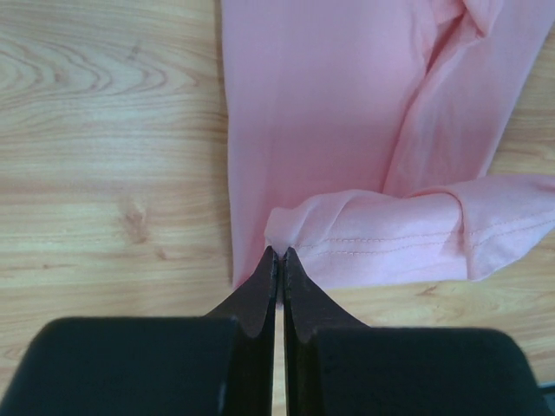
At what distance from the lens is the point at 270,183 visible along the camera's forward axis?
242 mm

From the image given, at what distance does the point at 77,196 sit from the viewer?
0.215 metres

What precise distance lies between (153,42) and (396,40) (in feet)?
0.490

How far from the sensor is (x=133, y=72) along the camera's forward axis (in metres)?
0.190

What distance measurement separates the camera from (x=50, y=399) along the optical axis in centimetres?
2.8

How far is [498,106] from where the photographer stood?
252 millimetres

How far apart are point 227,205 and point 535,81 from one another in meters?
0.252

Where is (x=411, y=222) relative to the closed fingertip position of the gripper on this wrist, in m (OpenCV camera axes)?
(0.061, -0.015, 0.010)

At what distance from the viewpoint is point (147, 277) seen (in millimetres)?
256

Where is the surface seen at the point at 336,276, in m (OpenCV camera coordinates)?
(0.025, 0.031, 0.159)

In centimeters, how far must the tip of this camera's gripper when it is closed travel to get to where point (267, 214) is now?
10.7

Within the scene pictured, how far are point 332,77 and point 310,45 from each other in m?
0.025

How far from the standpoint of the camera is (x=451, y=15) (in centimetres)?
21.5

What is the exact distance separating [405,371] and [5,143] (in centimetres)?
24.0

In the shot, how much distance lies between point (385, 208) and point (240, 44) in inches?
4.96

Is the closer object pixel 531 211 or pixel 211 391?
pixel 211 391

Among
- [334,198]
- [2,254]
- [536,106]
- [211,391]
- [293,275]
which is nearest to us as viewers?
[211,391]

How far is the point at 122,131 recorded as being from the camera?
20.3 cm

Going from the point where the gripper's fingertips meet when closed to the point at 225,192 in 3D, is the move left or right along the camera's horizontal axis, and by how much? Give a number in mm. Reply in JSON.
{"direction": "left", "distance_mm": 39}

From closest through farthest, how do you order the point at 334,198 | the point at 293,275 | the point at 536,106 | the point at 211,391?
the point at 211,391
the point at 293,275
the point at 334,198
the point at 536,106

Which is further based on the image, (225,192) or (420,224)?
(225,192)

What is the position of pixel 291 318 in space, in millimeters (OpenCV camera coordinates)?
(2, 24, 76)

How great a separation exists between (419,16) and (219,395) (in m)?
0.248

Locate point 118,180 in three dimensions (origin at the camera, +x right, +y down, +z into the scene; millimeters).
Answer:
(-106, -19, 216)

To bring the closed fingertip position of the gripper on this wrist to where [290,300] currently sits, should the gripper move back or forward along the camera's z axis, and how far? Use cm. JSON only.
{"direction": "back", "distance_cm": 6.1}

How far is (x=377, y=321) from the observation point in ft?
1.137

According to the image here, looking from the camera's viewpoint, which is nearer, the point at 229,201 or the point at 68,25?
the point at 68,25
